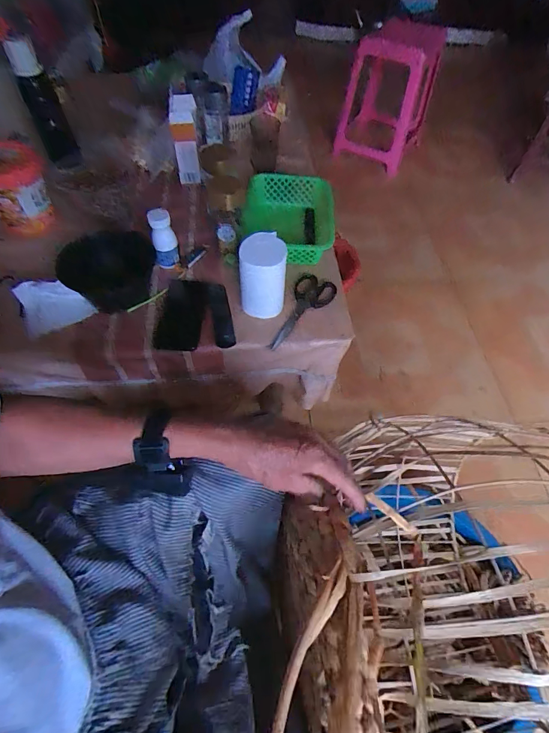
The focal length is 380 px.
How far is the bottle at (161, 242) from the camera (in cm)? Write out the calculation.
Opposite edges: (156, 208), (171, 268)
True size across the view ≈ 12.0 cm
Size in the image = √((171 - 156)² + (268 - 208)²) = 62 px
Distance from the camera = focal length · true size / size in the image = 380 · 12.0 / 62 = 73.5 cm
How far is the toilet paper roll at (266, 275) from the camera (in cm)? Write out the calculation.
Opposite edges: (264, 231), (264, 319)
True size across the view ≈ 15.7 cm
Size in the image = 319 - 231 = 88 px
Distance from the camera = focal length · true size / size in the image = 380 · 15.7 / 88 = 67.8 cm
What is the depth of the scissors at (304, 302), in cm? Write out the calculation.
Opposite edges: (268, 348), (337, 288)
True size across the view ≈ 17.2 cm
Size in the image = √((337 - 268)² + (348 - 288)²) = 91 px
Distance from the camera = focal length · true size / size in the image = 380 · 17.2 / 91 = 71.8 cm
